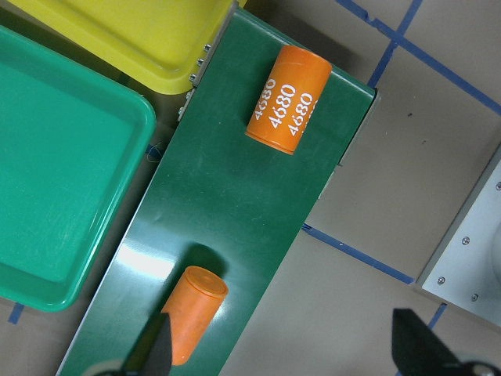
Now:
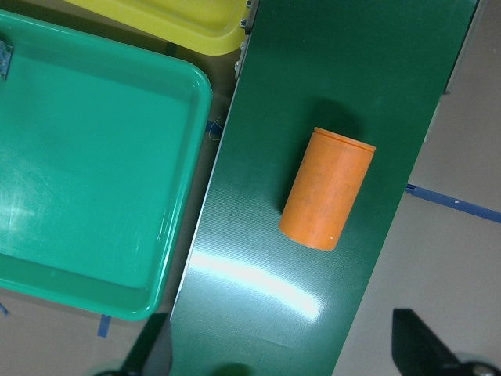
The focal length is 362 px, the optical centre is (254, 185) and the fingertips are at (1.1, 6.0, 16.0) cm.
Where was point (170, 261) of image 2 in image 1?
[92, 261]
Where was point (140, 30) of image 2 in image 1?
[99, 58]
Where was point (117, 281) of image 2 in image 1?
[37, 273]
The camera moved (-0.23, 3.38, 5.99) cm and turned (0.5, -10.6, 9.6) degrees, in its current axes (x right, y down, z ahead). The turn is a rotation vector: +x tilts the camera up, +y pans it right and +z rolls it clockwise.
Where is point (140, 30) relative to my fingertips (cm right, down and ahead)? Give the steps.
Same point in image 1: (99, 58)
Lens distortion: small
Without the rotation = (99, 58) rotated by (-0.5, 10.6, -9.6) degrees = (156, 90)
Disparity in y = 90 - 30 = 60 px
Pixels from centre = 90 - 185 = -95 px
Depth = (focal length × move down - pixels from centre × move ahead) / disparity = (362 × 3.38 - (-95) × 5.99) / 60 = (1223.56 - (-569.05)) / 60 = 1792.61 / 60 = 29.9 cm
Right of the camera = (x - centre x) × depth / focal length = (140 - 254) × 29.9 / 362 = -9.4 cm
Down from the camera = (y - centre y) × depth / focal length = (30 - 185) × 29.9 / 362 = -12.8 cm
From the fingertips = (right, down, depth) - fingertips = (-9.4, -12.8, 29.9) - (1.1, 6.0, 16.0) = (-10.5, -18.8, 13.9) cm
Between the fingers? no
